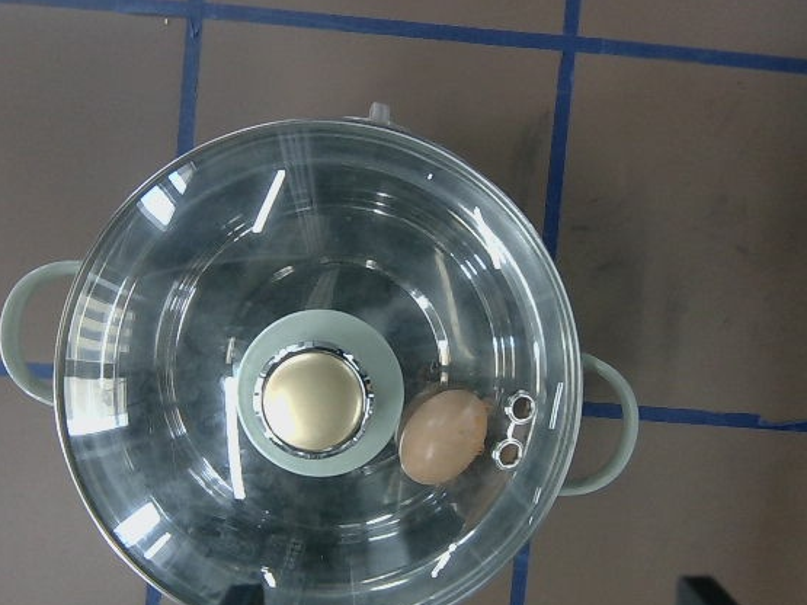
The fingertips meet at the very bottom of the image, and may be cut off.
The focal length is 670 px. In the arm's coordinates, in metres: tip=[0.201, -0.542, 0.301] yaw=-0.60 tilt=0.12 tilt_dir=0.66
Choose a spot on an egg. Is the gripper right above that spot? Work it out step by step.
Egg: pixel (442, 439)
Going straight down, the gripper lands at: (425, 461)
Offset right in the image ≈ 0.010 m
Offset up in the image ≈ 0.012 m
Image right, in the arm's axes = (cos(yaw), sin(yaw)) = (cos(-0.60), sin(-0.60)) = (0.825, -0.565)
Image up, in the arm's axes = (-sin(yaw), cos(yaw)) = (0.565, 0.825)
Move = offset right × image right + offset up × image up = 0.010 × (0.825, -0.565) + 0.012 × (0.565, 0.825) = (0.015, 0.004) m
Target = tip + move = (0.201, -0.542) + (0.015, 0.004) = (0.216, -0.538) m
Distance to move = √(0.015² + 0.004²) = 0.016 m
Lined up (within 0.02 m)? 0.016 < 0.02, so yes
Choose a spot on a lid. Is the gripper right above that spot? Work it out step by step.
Lid: pixel (319, 386)
Going straight down, the gripper lands at: (425, 461)
Offset right in the image ≈ -0.044 m
Offset up in the image ≈ 0.046 m
Image right, in the arm's axes = (cos(yaw), sin(yaw)) = (cos(-0.60), sin(-0.60)) = (0.825, -0.565)
Image up, in the arm's axes = (-sin(yaw), cos(yaw)) = (0.565, 0.825)
Move = offset right × image right + offset up × image up = -0.044 × (0.825, -0.565) + 0.046 × (0.565, 0.825) = (-0.010, 0.063) m
Target = tip + move = (0.201, -0.542) + (-0.010, 0.063) = (0.191, -0.479) m
Distance to move = √((-0.010)² + 0.063²) = 0.064 m
Lined up (within 0.02 m)? 0.064 ≥ 0.02, so no
